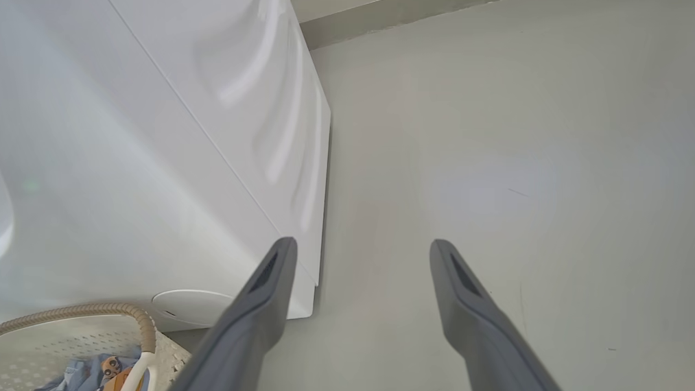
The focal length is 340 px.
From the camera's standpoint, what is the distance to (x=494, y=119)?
0.56 metres

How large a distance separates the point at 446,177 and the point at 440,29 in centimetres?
47.7

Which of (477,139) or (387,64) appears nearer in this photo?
(477,139)

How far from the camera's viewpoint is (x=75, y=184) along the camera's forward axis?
0.730 feet

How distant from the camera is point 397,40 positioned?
2.707 feet

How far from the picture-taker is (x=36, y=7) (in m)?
0.14

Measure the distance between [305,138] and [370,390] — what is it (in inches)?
12.73

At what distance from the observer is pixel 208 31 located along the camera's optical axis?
0.916 ft

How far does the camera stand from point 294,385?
37.7 centimetres

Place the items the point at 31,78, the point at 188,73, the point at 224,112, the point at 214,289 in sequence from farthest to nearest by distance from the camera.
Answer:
the point at 214,289, the point at 224,112, the point at 188,73, the point at 31,78

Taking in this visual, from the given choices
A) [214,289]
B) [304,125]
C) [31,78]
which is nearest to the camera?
[31,78]

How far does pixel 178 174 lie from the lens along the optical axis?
221 mm

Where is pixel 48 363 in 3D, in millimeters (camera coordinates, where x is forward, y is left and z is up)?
(416, 372, -209)

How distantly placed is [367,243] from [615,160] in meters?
0.35

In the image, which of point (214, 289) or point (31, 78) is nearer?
point (31, 78)

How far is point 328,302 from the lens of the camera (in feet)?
1.41

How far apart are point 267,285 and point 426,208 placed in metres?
0.41

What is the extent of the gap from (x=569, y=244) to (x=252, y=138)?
1.208 ft

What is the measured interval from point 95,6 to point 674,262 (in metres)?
0.53

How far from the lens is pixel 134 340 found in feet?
1.26

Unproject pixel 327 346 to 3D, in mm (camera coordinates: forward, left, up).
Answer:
(395, 23, -173)

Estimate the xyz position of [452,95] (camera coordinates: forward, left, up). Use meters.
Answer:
(0.629, -0.195, 0.186)
